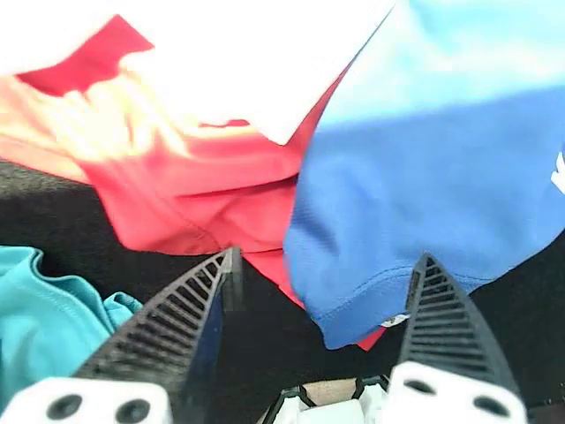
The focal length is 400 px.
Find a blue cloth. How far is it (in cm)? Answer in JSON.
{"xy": [438, 140], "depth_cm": 19.7}
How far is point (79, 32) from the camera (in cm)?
18.7
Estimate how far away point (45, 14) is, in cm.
18.4
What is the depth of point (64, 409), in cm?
7.2
